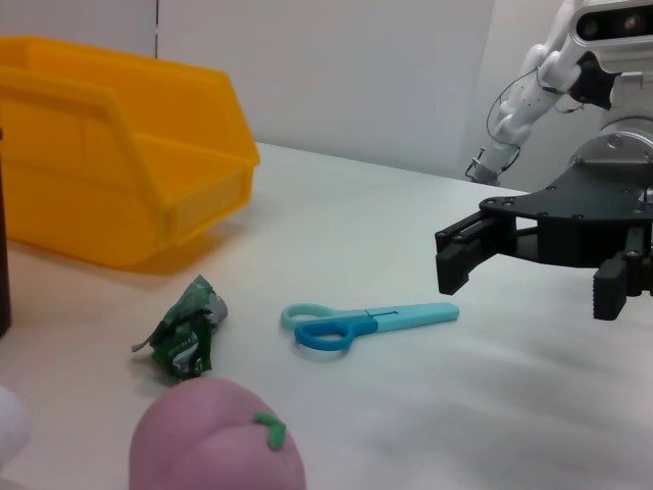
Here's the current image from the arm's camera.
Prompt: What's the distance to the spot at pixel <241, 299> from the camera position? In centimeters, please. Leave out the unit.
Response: 39.8

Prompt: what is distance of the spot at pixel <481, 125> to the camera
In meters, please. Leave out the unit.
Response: 2.371

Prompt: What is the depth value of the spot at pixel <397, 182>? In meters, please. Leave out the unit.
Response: 0.706

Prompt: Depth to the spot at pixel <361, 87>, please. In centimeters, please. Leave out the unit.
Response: 76.8

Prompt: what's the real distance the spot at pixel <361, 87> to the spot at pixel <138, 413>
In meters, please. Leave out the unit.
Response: 0.572

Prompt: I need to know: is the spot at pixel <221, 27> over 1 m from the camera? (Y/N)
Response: N

